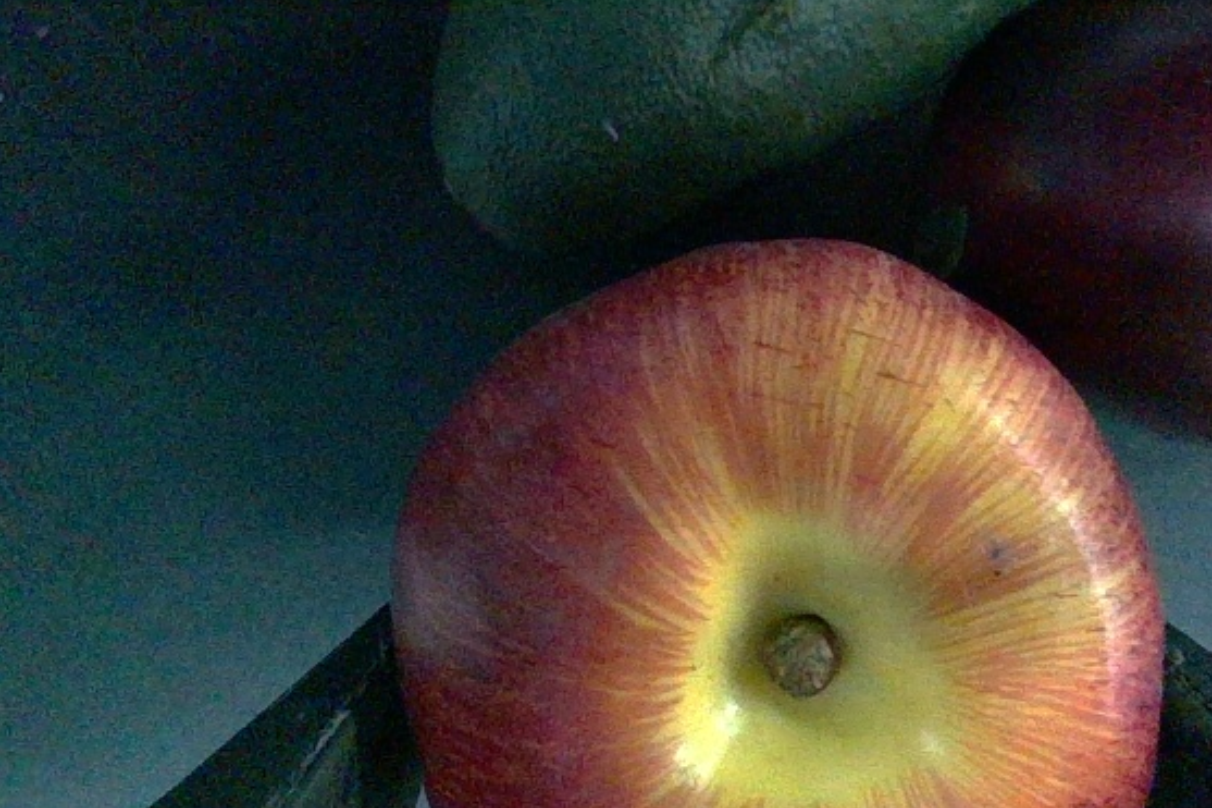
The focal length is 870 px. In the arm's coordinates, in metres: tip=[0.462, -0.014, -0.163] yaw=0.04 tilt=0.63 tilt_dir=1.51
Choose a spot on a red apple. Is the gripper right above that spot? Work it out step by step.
Red apple: pixel (782, 610)
Spot straight below the gripper: (762, 618)
Gap right in the image: about -0.003 m
Gap up in the image: about 0.004 m
Image right, in the arm's axes = (cos(yaw), sin(yaw)) = (cos(0.04), sin(0.04)) = (0.999, 0.040)
Image up, in the arm's axes = (-sin(yaw), cos(yaw)) = (-0.040, 0.999)
Move = gap right * image right + gap up * image up = -0.003 * (0.999, 0.040) + 0.004 * (-0.040, 0.999) = (-0.003, 0.004) m
Target = tip + move = (0.462, -0.014) + (-0.003, 0.004) = (0.459, -0.010) m
Distance to move = sqrt((-0.003)^2 + 0.004^2) = 0.005 m
Lined up (within 0.02 m)? 0.005 < 0.02, so yes
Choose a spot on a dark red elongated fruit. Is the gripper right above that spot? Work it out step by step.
Dark red elongated fruit: pixel (1184, 175)
Spot straight below the gripper: (762, 618)
Gap right in the image: about 0.041 m
Gap up in the image: about 0.047 m
Image right, in the arm's axes = (cos(yaw), sin(yaw)) = (cos(0.04), sin(0.04)) = (0.999, 0.040)
Image up, in the arm's axes = (-sin(yaw), cos(yaw)) = (-0.040, 0.999)
Move = gap right * image right + gap up * image up = 0.041 * (0.999, 0.040) + 0.047 * (-0.040, 0.999) = (0.039, 0.049) m
Target = tip + move = (0.462, -0.014) + (0.039, 0.049) = (0.501, 0.035) m
Distance to move = sqrt(0.039^2 + 0.049^2) = 0.063 m
Lined up (within 0.02 m)? 0.063 >= 0.02, so no
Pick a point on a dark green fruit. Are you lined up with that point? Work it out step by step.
Dark green fruit: pixel (716, 46)
Spot straight below the gripper: (762, 618)
Gap right in the image: about -0.008 m
Gap up in the image: about 0.061 m
Image right, in the arm's axes = (cos(yaw), sin(yaw)) = (cos(0.04), sin(0.04)) = (0.999, 0.040)
Image up, in the arm's axes = (-sin(yaw), cos(yaw)) = (-0.040, 0.999)
Move = gap right * image right + gap up * image up = -0.008 * (0.999, 0.040) + 0.061 * (-0.040, 0.999) = (-0.010, 0.061) m
Target = tip + move = (0.462, -0.014) + (-0.010, 0.061) = (0.452, 0.047) m
Distance to move = sqrt((-0.010)^2 + 0.061^2) = 0.062 m
Lined up (within 0.02 m)? 0.062 >= 0.02, so no
